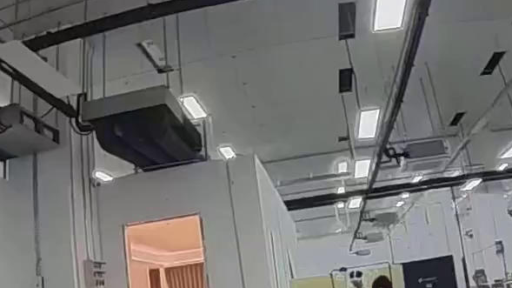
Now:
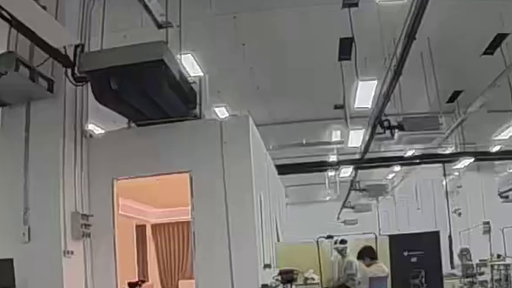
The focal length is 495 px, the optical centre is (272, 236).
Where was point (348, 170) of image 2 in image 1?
[356, 201]
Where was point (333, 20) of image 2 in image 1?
[331, 52]
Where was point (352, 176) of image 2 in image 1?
[361, 206]
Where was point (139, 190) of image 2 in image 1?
[150, 234]
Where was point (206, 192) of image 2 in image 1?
[217, 233]
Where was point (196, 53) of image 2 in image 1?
[198, 95]
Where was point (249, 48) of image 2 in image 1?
[250, 86]
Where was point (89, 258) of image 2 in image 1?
out of view
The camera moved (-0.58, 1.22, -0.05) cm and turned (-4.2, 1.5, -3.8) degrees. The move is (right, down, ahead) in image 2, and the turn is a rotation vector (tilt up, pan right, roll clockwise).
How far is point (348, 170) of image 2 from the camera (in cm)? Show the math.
Match in image 1: (356, 201)
Lens distortion: small
With the camera's turn undone = (356, 201) rotated by (4.2, -1.5, 3.8) degrees = (347, 170)
Disparity in x = 347 - 348 = -1 px, too small to triangulate
Estimated depth ~ 900.3 cm
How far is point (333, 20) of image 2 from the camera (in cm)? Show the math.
Match in image 1: (331, 52)
Lens distortion: too large to triangulate
Estimated depth ~ 802.4 cm
